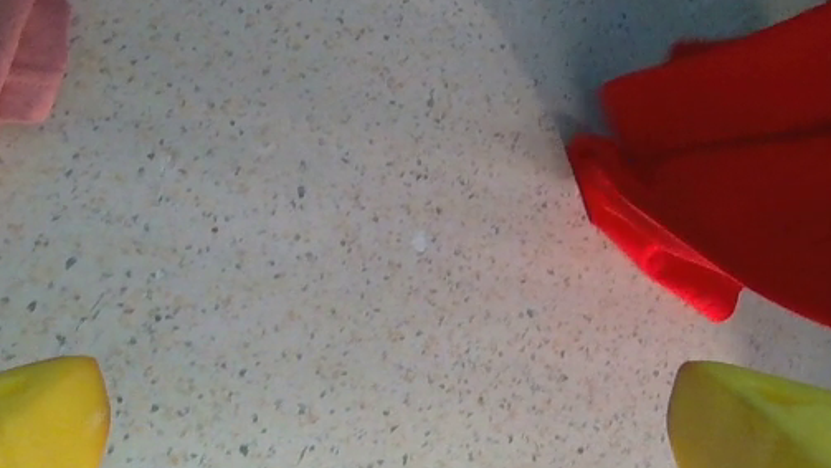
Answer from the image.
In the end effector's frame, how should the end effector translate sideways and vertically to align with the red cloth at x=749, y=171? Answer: 16.7 cm to the right, 6.6 cm down.
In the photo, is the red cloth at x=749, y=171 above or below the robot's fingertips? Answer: Above.
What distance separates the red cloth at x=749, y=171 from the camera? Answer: Approx. 29.4 cm.
